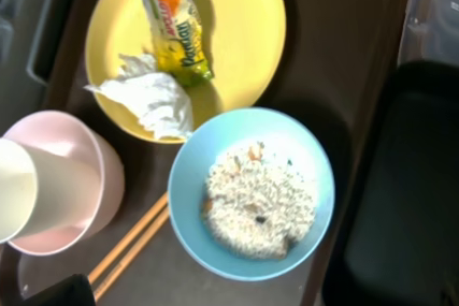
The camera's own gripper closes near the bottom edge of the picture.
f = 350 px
How far forward must the end effector still travel before its fingertips draw level with the yellow plate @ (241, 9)? No need to be exact.
~26 centimetres.
The pale pinkish-white bowl @ (49, 130) is on the left or the right of the end effector?
Left.
Compute the up-down displacement of the yellow plate from the gripper's pointing axis in the tool frame. No need to be exact.
Up by 8 centimetres.
need to line the fingers up with the small white cup, which way, left or right?
Left.
Determine how far the end effector tips are from the light blue bowl @ (245, 124). No need to be exact.
~19 centimetres.
Operator check: the yellow plate left or right of TCP?
Left.
